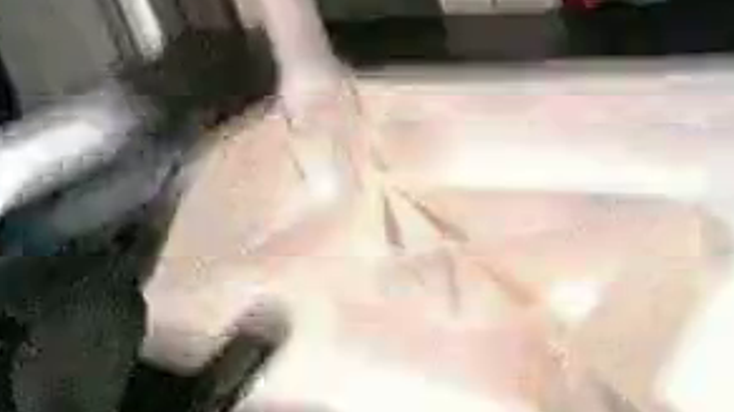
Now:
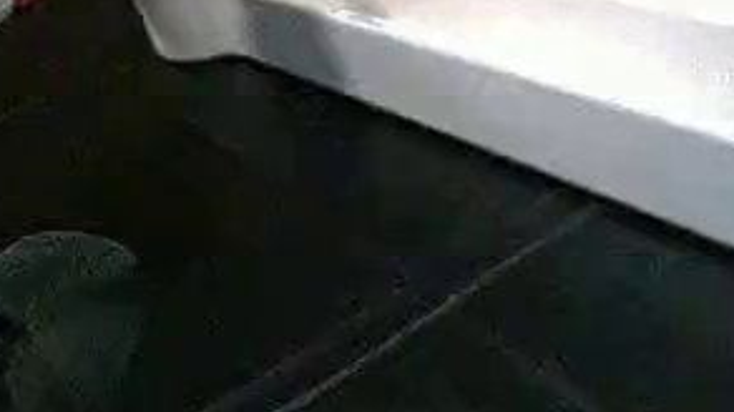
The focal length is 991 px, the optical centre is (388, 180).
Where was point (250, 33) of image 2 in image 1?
hidden
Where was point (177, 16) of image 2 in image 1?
out of view
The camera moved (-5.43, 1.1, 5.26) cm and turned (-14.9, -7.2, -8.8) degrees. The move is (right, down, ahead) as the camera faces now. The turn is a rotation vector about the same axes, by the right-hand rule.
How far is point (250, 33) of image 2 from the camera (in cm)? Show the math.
In image 1: hidden, so can't triangulate
Depth ≈ 42.6 cm
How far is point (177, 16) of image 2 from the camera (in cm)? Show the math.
In image 1: out of view, so can't triangulate
Depth ≈ 43.3 cm
